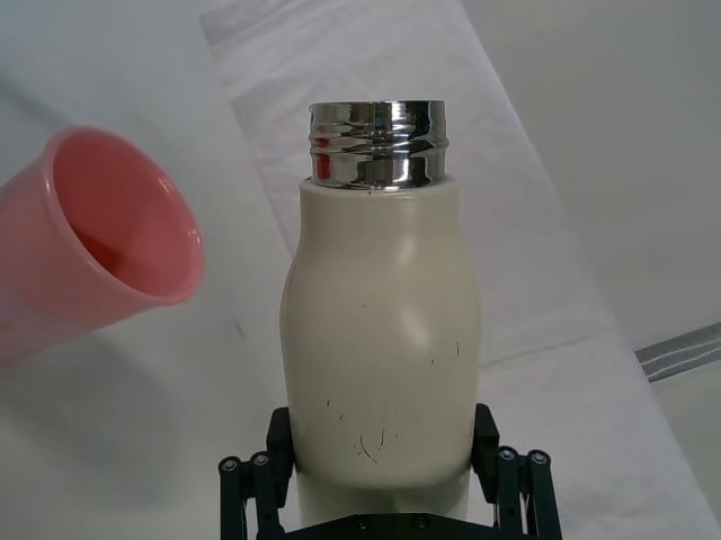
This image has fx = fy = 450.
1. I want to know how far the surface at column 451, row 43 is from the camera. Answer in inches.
21.2
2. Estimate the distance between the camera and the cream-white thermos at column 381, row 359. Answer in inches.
5.0
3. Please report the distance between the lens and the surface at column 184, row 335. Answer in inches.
11.1
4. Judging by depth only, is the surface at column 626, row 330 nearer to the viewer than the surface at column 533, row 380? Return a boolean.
false
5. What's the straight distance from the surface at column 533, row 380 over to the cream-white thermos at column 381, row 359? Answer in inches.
16.8
